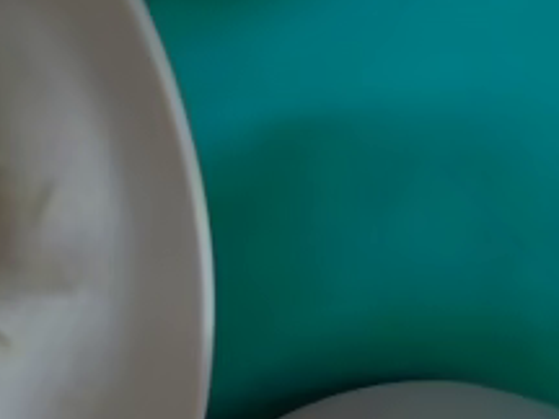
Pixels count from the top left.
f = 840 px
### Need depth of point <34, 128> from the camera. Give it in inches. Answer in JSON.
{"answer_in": 4.2}

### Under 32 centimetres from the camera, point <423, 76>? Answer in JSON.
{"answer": true}

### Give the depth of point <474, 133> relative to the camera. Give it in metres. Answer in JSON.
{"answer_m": 0.141}

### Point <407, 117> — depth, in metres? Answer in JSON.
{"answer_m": 0.136}

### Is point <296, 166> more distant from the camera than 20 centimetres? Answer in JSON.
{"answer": false}

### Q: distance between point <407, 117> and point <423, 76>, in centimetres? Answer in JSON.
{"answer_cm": 0.6}

